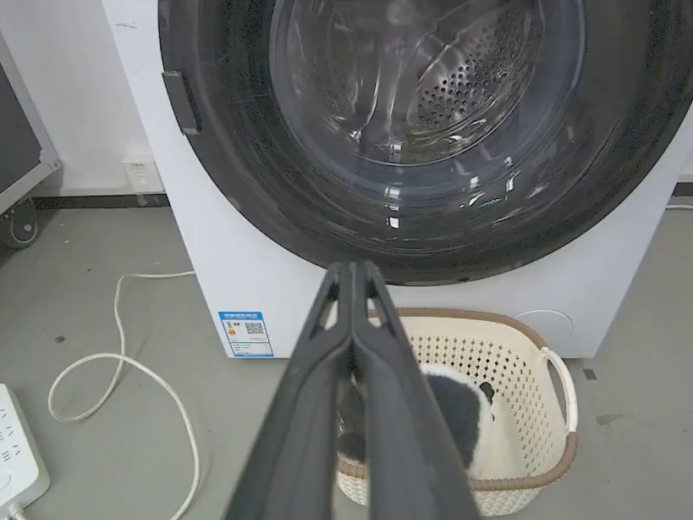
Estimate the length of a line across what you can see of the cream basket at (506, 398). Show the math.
Physical span ≈ 23.4 cm
Opposite edges: (470, 311), (543, 487)
Span in the image = sqrt((543 - 470)^2 + (487 - 311)^2) = 191 px
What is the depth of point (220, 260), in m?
0.557
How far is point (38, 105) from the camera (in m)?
1.005
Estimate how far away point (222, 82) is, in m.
0.400
